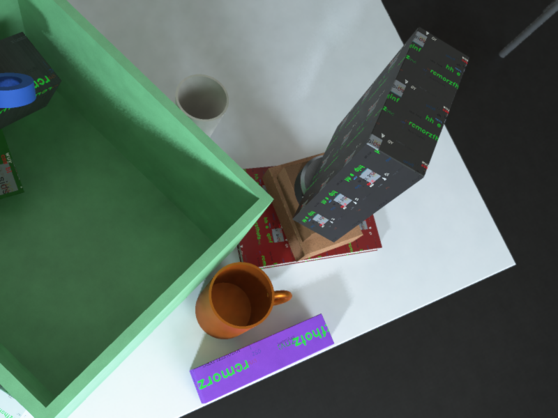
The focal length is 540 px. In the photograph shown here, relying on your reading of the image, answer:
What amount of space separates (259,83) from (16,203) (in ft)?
1.343

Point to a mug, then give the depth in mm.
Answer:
(236, 300), 755 mm

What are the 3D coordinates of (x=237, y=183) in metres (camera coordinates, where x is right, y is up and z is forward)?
(-0.045, 0.028, 0.589)

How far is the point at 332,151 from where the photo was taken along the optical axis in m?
0.661

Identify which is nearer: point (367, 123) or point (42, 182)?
point (367, 123)

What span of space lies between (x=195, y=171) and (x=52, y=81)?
0.202m

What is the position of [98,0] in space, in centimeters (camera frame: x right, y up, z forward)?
(-28.3, 32.8, 85.3)

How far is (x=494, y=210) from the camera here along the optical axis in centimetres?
193.7

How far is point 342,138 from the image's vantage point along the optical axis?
2.089 ft

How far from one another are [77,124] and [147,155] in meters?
0.139

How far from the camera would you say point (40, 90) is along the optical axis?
635mm

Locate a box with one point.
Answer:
(260, 359)

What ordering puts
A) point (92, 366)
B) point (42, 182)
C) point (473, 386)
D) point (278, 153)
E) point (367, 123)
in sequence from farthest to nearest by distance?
point (473, 386) > point (278, 153) > point (42, 182) > point (367, 123) > point (92, 366)

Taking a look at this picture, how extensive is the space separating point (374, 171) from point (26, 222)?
1.534 ft

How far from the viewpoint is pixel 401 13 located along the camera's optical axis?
83.64 inches

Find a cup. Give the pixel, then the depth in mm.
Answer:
[202,101], 778 mm

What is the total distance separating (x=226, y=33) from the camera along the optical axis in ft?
2.955

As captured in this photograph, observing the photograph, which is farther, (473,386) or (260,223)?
(473,386)

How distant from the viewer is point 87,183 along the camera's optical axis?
75.1 centimetres

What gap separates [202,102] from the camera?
2.561ft
